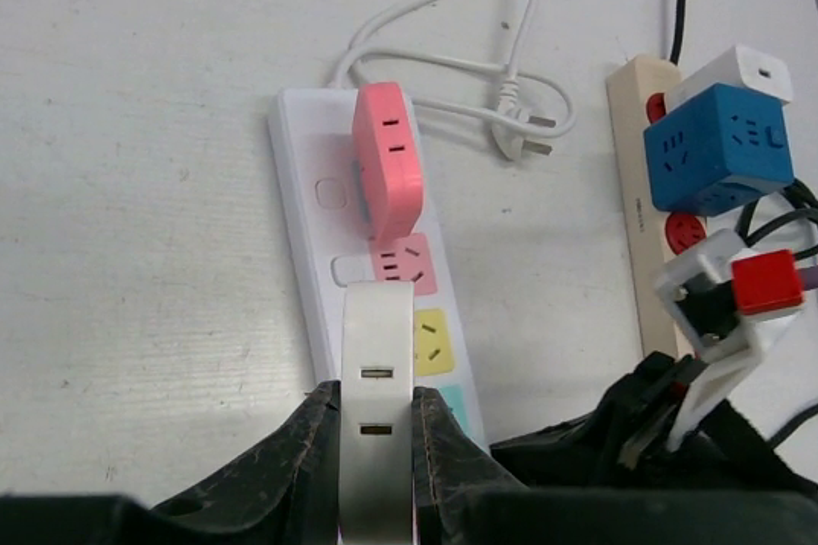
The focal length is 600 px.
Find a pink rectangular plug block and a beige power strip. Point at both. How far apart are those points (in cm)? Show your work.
Pink rectangular plug block: at (389, 152), depth ≈ 25.9 cm
Beige power strip: at (637, 189), depth ≈ 41.6 cm
Gap in the image plane ≈ 17.1 cm
Depth gap = 41.6 - 25.9 = 15.7 cm
Straight-line distance = √(gap in the image plane² + depth gap²) = √(17.1² + 15.7²) = 23.2 cm
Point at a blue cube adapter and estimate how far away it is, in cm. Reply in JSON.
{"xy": [721, 148], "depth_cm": 34.7}
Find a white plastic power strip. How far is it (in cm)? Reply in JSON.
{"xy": [306, 265], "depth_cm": 29.7}
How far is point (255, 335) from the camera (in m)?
0.307
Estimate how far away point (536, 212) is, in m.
0.396
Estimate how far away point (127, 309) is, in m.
0.285
